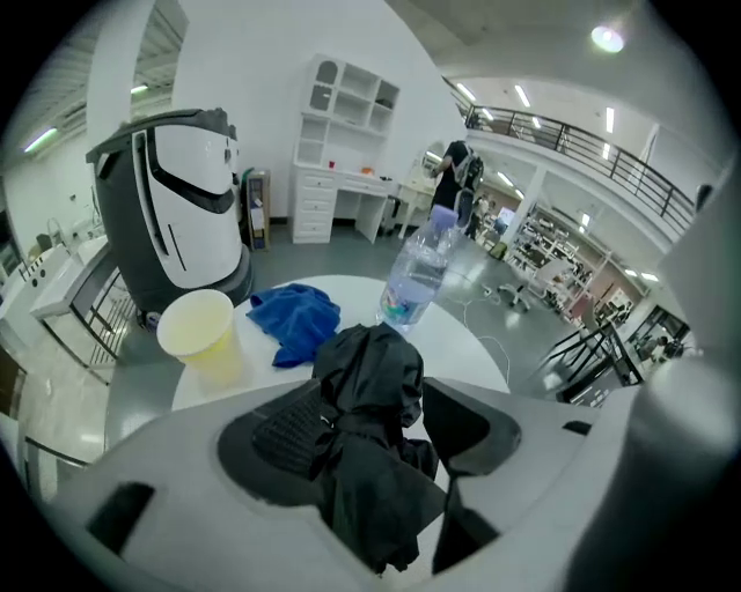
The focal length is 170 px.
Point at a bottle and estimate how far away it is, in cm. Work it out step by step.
Pixel: (415, 280)
Edges: (397, 258), (442, 278)
Apparent span = √((442 - 397)² + (278 - 258)²) = 49 px
Physical span ≈ 6.1 cm
Depth = focal length × physical span / apparent span = 170 × 6.1 / 49 = 21.2 cm
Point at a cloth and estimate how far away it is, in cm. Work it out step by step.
Pixel: (299, 315)
Edges: (270, 334), (331, 302)
Apparent span = √((331 - 270)² + (334 - 302)²) = 69 px
Physical span ≈ 9.5 cm
Depth = focal length × physical span / apparent span = 170 × 9.5 / 69 = 23.4 cm
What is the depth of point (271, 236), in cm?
168.4
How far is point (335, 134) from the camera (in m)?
1.483
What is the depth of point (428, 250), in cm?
19.4
